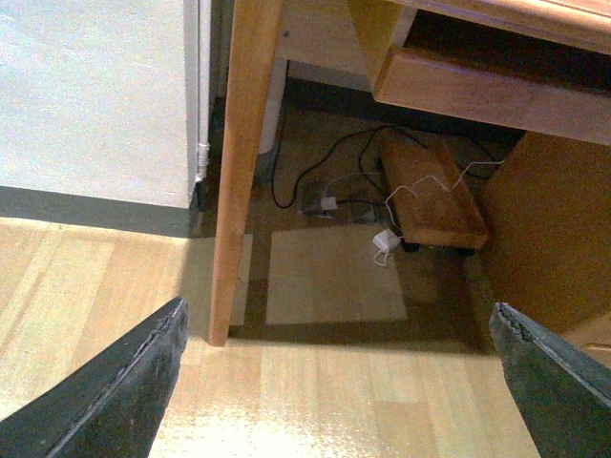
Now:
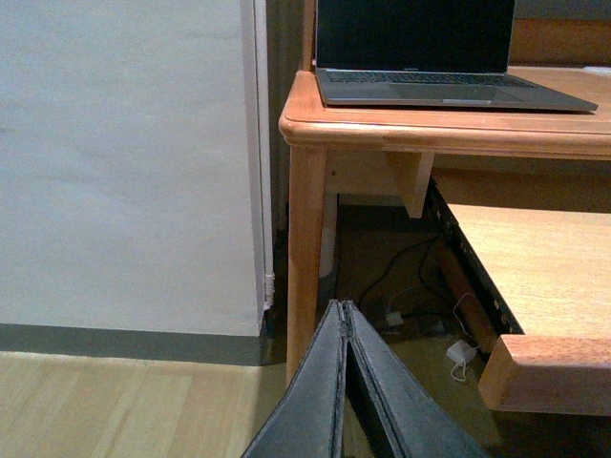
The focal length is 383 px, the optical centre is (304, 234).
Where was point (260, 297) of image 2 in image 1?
[191, 167]
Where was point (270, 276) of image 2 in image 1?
[204, 146]
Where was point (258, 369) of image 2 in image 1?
[186, 241]
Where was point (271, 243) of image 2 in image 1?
[207, 108]
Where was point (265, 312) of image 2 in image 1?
[197, 184]
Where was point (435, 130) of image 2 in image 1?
out of view
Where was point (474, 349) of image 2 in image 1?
[399, 238]
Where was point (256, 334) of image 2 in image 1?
[185, 206]
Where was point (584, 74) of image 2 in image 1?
out of view
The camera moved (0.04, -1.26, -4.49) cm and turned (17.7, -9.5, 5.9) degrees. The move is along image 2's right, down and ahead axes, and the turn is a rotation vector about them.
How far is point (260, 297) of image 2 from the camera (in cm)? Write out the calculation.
In image 1: (191, 167)
Lens distortion: small
With the camera's turn undone = (191, 167) rotated by (-17.7, 9.5, -5.9) degrees = (258, 295)
Disparity in x = 258 − 260 = -2 px, too small to triangulate
Estimated depth ≈ 92.4 cm
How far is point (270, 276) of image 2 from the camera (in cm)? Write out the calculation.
In image 1: (204, 146)
Lens distortion: small
With the camera's turn undone = (204, 146) rotated by (-17.7, 9.5, -5.9) degrees = (269, 274)
Disparity in y = 274 − 276 = -2 px, too small to triangulate
Estimated depth ≈ 99.1 cm
